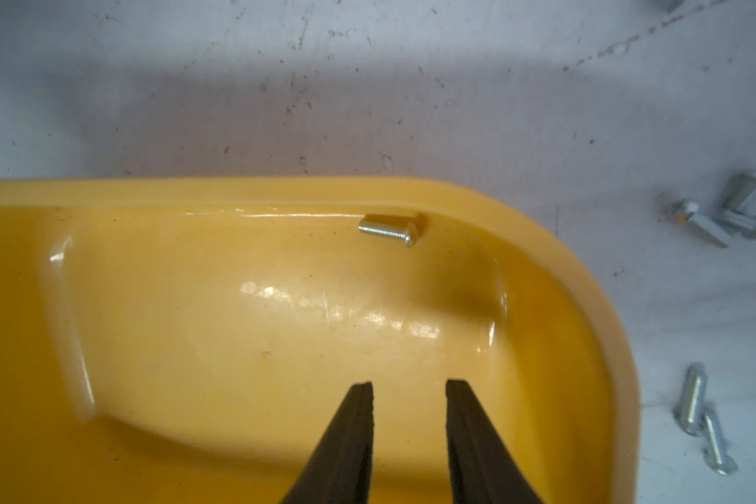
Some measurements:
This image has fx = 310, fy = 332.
With depth held fixed, what translation aligns the gripper with the tiny silvery metal screw at 391,231? Answer in a sentence.
Answer:
The in-plane displacement between the gripper axis and the tiny silvery metal screw at 391,231 amounts to 0.3in left and 1.2in up.
is the shallow yellow-orange plastic tub at 188,311 left of the jaws
Answer:
yep
